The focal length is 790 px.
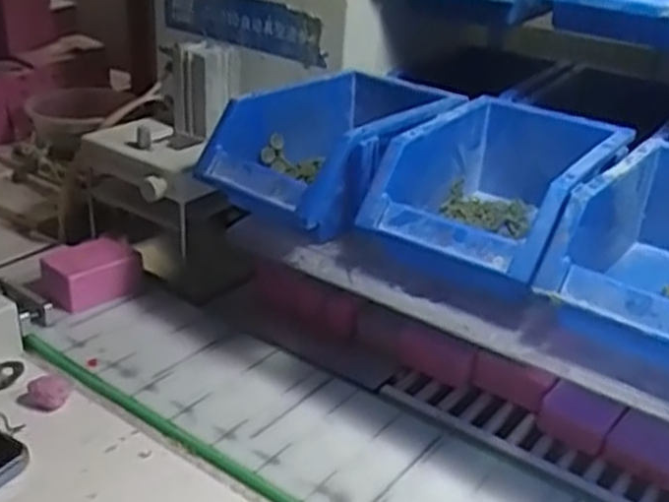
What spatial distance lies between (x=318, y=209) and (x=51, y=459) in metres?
0.233

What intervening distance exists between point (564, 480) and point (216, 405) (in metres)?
0.236

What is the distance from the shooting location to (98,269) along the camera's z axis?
645 millimetres

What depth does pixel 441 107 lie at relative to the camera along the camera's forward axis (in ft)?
1.884

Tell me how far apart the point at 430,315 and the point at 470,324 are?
3.0 cm

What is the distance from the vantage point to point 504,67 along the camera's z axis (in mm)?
835

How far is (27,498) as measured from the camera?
47.1 centimetres

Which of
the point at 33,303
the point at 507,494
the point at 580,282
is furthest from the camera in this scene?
the point at 33,303

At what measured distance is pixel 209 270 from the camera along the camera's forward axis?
2.275 feet

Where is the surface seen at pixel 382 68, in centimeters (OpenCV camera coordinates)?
(4.2, -16.0, 68.9)

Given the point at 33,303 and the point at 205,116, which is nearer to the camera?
the point at 33,303

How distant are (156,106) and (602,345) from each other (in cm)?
48.6

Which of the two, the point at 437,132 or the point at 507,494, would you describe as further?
the point at 437,132

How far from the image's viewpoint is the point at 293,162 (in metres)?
0.638

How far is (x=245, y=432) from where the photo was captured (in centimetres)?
52.1

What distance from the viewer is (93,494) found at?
1.571ft

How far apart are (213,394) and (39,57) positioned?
80.7 cm

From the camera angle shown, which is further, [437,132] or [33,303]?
[33,303]

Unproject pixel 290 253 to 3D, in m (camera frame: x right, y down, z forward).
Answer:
(-0.030, 0.002, 0.549)

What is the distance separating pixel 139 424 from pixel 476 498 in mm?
227

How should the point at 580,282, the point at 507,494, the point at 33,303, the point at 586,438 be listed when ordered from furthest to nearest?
the point at 33,303, the point at 586,438, the point at 507,494, the point at 580,282

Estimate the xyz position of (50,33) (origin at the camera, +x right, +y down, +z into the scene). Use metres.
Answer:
(-0.411, -0.314, 1.147)

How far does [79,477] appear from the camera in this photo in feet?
1.597
